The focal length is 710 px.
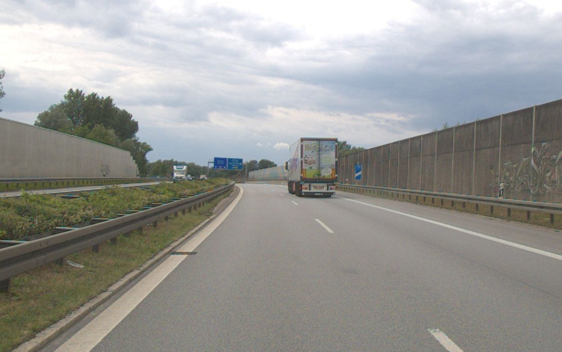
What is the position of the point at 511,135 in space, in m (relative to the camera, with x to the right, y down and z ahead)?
(10.21, -1.69, 31.28)

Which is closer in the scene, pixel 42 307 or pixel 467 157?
pixel 42 307

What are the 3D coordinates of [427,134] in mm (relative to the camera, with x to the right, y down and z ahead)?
(9738, -2661, 47147)

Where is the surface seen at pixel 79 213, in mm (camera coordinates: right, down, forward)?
(-3307, 587, 11726)

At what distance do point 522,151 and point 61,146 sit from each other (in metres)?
44.7

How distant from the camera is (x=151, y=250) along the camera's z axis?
13012mm

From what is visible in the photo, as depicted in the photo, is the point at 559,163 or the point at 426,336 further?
the point at 559,163

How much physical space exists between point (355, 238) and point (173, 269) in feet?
22.6

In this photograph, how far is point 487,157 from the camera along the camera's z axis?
34588 mm

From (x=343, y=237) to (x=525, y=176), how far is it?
573 inches

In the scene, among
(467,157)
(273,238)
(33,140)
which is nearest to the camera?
(273,238)

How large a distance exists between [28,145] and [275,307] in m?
48.4

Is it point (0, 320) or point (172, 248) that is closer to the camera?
point (0, 320)

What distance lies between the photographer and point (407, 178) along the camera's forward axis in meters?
53.1

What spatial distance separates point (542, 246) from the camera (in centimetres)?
1569

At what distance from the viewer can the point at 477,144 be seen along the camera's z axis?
36355mm

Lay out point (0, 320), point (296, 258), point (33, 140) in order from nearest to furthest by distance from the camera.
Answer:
point (0, 320) < point (296, 258) < point (33, 140)

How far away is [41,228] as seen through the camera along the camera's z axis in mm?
9251

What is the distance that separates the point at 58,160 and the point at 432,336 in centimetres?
5953

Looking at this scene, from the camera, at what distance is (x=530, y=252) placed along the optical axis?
1455cm

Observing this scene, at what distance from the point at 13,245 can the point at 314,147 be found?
41.2 m

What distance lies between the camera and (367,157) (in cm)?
7380

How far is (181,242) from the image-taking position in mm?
15613
